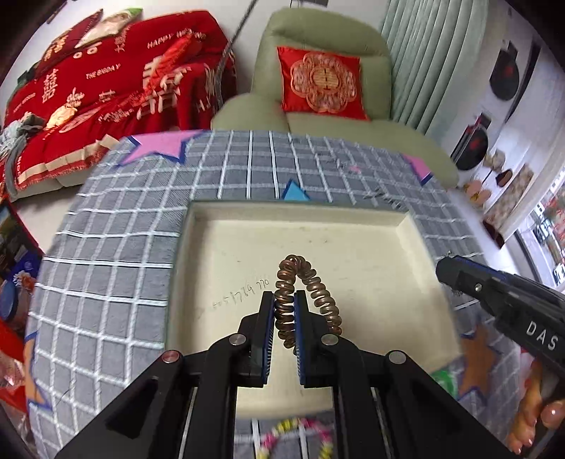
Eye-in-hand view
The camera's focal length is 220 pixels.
How far does the spot at (x=195, y=377) lie from the point of view of this shot? Give it in meters.

0.061

How far does the spot at (x=122, y=346) lie from the point of view of this shot? Give it in meters.

0.147

How far does the spot at (x=184, y=183) lie from the point of view of this shot? Give it in meters.

0.285

How far does the spot at (x=380, y=114) lie from the point of view of this shot? Give it in meters.

0.962

